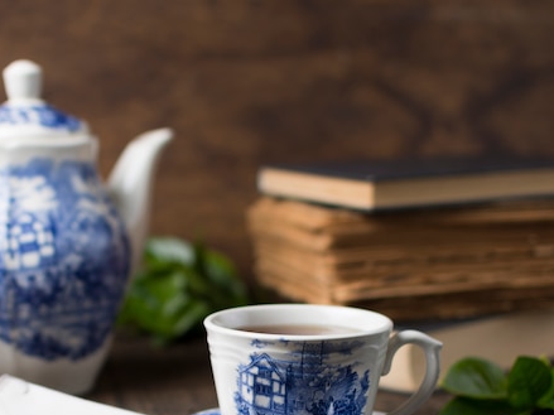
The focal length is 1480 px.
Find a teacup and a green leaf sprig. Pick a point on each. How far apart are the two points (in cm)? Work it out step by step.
Teacup: at (308, 377), depth ≈ 74.7 cm
Green leaf sprig: at (512, 399), depth ≈ 85.4 cm
Offset in the image plane ≈ 12.8 cm
Depth offset = 85.4 − 74.7 = 10.7 cm
Straight-line distance = √(offset in the image plane² + depth offset²) = √(12.8² + 10.7²) = 16.7 cm
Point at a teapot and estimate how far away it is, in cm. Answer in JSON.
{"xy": [19, 240], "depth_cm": 92.4}
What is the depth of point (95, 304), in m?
0.953
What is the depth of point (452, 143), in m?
1.265
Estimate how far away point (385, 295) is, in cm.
96.6
